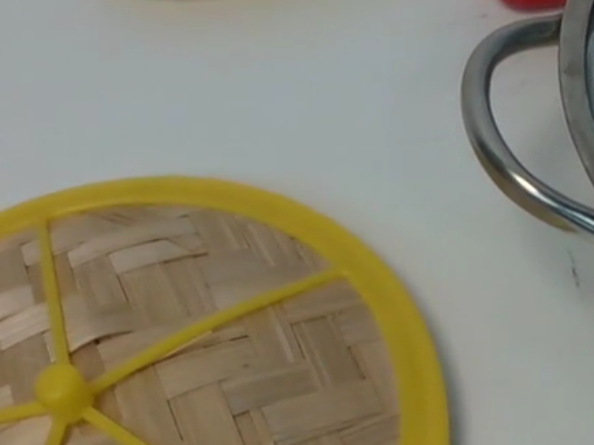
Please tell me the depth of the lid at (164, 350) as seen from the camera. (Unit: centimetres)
Its depth is about 38.9 cm.
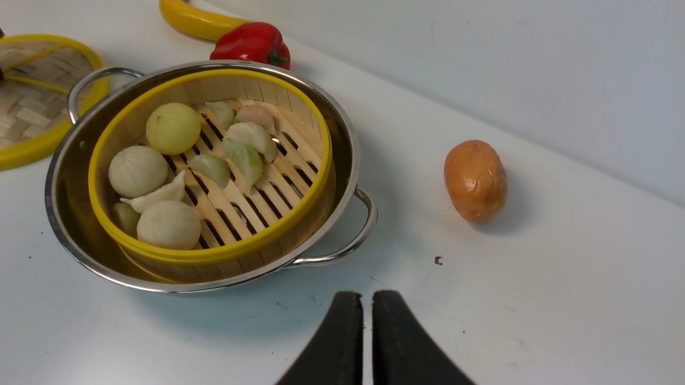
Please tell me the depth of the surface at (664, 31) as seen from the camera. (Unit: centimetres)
Its depth is about 42.6 cm.
